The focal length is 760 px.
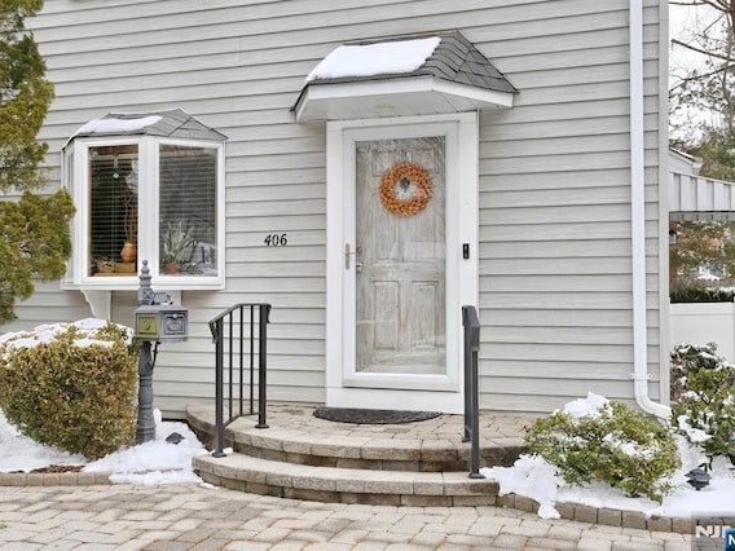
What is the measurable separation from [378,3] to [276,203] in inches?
65.0

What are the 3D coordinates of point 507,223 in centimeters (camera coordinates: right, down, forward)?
(96, -36, 520)

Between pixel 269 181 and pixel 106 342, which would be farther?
pixel 269 181

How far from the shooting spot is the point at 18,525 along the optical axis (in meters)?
3.68

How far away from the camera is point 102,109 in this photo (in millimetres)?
6216

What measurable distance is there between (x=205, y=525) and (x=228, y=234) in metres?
2.69

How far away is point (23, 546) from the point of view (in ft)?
11.0

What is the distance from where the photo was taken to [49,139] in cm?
636

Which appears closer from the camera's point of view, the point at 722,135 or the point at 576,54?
the point at 576,54

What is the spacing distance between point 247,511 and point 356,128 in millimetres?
2814

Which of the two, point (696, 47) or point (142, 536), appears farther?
point (696, 47)

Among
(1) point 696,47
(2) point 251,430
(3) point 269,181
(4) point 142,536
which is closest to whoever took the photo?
(4) point 142,536

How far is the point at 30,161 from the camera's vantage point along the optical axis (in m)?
5.14

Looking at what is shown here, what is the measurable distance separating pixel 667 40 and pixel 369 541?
11.8 ft

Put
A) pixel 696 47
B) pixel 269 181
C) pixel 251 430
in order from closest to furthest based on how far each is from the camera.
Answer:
1. pixel 251 430
2. pixel 269 181
3. pixel 696 47

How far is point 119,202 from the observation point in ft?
18.9

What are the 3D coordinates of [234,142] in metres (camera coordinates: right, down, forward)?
(-1.03, -1.03, 5.85)

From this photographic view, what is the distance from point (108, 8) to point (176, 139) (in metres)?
1.47

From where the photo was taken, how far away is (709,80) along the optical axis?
13689 mm

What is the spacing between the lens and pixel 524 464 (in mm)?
4118

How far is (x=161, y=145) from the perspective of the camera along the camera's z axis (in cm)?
568

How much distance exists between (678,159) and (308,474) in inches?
180

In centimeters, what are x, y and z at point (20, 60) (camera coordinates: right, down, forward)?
(-241, -150, 523)
